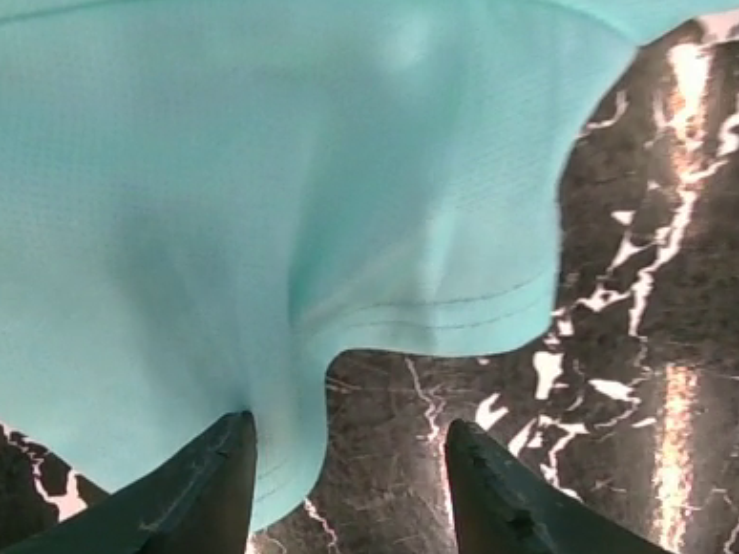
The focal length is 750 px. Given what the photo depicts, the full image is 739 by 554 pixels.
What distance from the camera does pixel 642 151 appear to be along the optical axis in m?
0.163

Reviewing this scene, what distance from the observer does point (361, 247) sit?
0.481 ft

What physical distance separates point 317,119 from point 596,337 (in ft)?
0.291

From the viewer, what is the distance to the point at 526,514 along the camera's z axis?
0.304 ft

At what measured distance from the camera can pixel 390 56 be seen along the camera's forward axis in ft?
0.452

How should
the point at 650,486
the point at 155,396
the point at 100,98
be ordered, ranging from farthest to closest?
the point at 650,486 > the point at 155,396 > the point at 100,98

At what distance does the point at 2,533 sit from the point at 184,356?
7.4 centimetres

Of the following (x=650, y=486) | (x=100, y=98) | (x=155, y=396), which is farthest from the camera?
(x=650, y=486)

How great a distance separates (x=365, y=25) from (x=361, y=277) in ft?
0.152

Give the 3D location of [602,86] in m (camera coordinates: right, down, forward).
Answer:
(0.042, -0.034, 0.140)

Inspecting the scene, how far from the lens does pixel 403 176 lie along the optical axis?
0.142 meters

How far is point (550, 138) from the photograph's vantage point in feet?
0.452

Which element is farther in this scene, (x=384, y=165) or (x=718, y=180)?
(x=718, y=180)

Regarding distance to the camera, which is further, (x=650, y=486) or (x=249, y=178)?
(x=650, y=486)

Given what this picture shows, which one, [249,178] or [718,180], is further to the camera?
[718,180]

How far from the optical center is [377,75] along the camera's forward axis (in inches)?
5.47

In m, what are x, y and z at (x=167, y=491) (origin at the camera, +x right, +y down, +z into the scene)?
(-0.028, 0.029, 0.099)

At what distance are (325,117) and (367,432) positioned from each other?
81mm

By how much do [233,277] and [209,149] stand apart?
0.086ft

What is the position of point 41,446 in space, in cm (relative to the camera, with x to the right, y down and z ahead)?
(-7.7, 4.0, 17.1)

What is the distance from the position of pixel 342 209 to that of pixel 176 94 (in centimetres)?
3.7

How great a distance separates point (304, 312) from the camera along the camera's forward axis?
0.155m

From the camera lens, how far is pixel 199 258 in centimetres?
15.0
